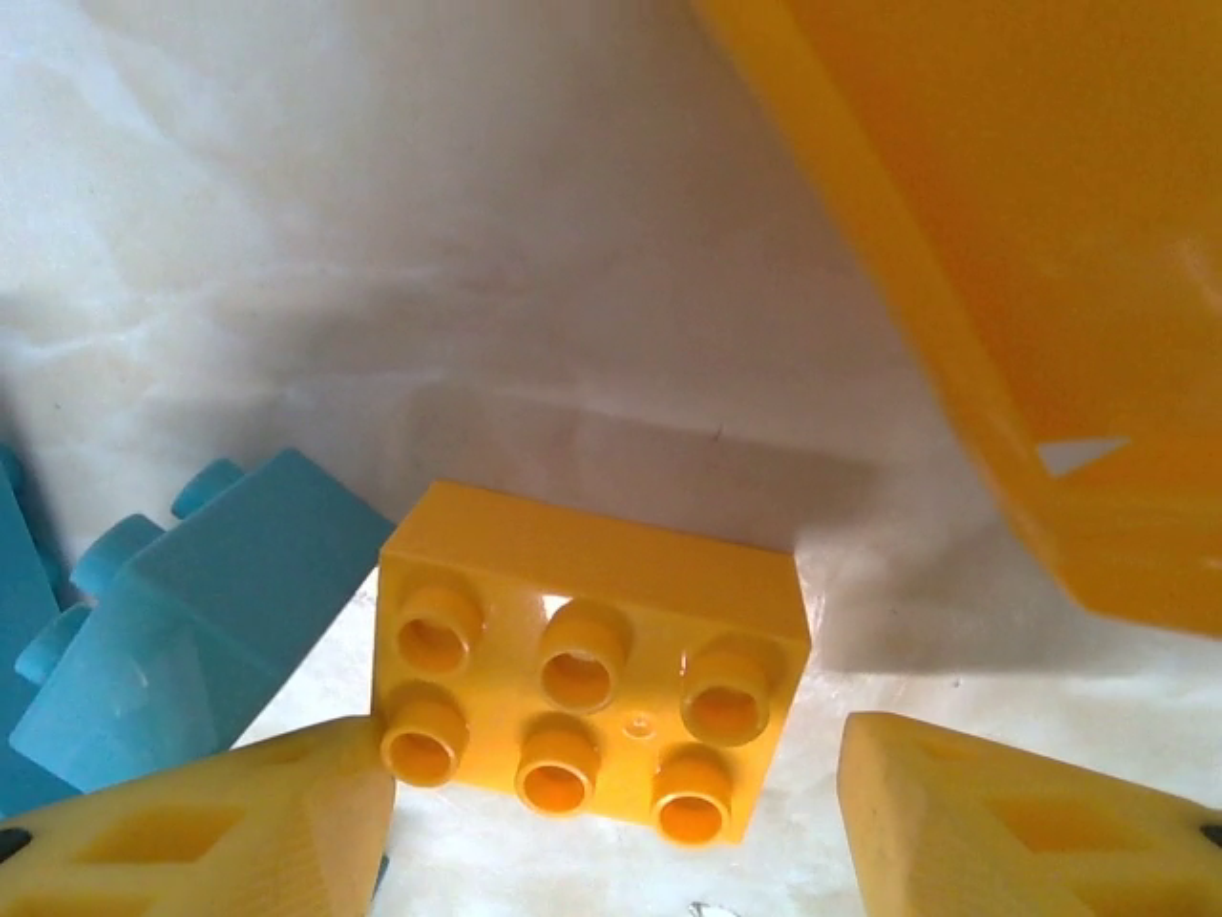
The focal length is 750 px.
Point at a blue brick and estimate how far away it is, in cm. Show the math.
Pixel: (214, 606)
Edge pixels: (91, 548), (275, 691)
Size in the image = sqrt((275 - 91)^2 + (691 - 548)^2) = 233 px
Actual size ≈ 2.2 cm
Distance from the camera = focal length * actual size / size in the image = 750 * 2.2 / 233 = 7.1 cm
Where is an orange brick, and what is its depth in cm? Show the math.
Pixel: (575, 660)
Edge pixels: (379, 623), (788, 710)
Size in the image = sqrt((788 - 379)^2 + (710 - 623)^2) = 418 px
Actual size ≈ 4.7 cm
Distance from the camera = focal length * actual size / size in the image = 750 * 4.7 / 418 = 8.4 cm
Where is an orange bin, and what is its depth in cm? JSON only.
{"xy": [986, 239], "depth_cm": 5.1}
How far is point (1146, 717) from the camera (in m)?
0.10
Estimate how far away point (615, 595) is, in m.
0.08
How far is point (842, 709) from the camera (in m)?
0.11
